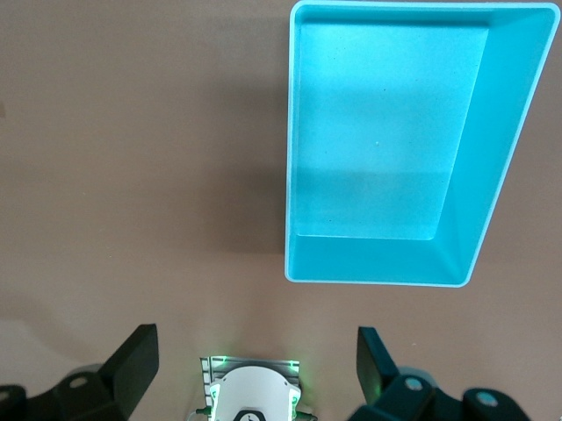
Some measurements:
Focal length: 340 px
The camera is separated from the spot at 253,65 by 42 cm.
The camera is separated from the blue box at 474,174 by 42 cm.
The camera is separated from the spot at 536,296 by 57 cm.
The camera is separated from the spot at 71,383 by 10 cm.
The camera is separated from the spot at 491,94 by 39 cm.
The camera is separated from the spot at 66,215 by 53 cm.
